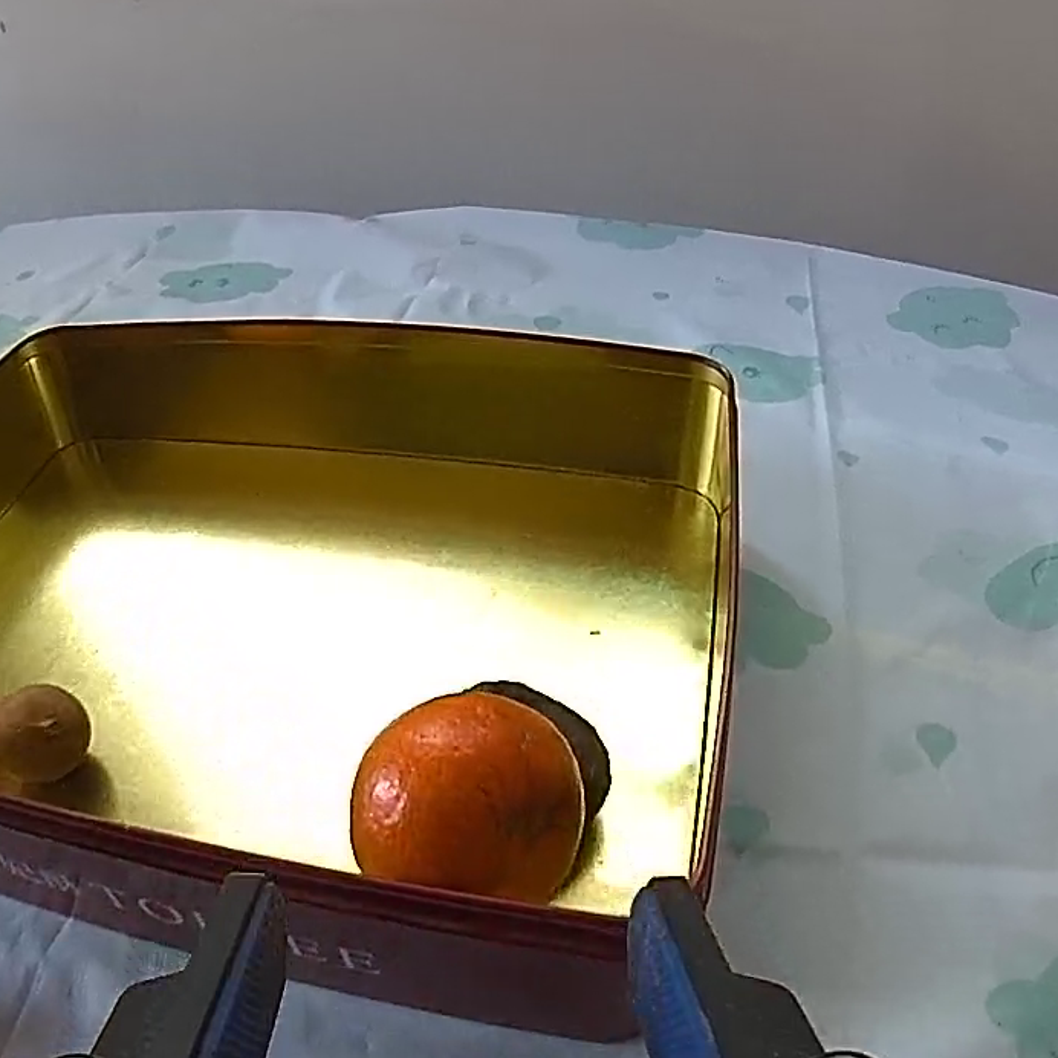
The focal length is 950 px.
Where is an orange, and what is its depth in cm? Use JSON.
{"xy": [464, 797], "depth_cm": 14.8}
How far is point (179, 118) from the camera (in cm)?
56.5
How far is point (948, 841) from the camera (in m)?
0.196
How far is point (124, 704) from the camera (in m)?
0.241
